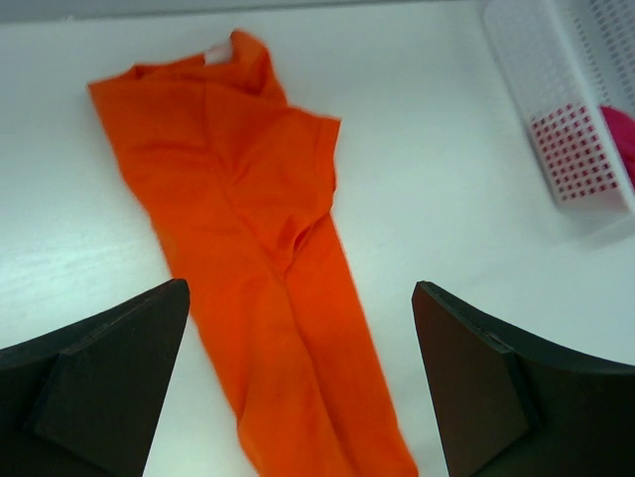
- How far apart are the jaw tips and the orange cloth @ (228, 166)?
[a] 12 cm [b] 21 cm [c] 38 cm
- b
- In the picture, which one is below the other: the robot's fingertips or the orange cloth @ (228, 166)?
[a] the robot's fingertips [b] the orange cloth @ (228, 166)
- a
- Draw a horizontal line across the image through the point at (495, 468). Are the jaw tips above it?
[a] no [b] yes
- b
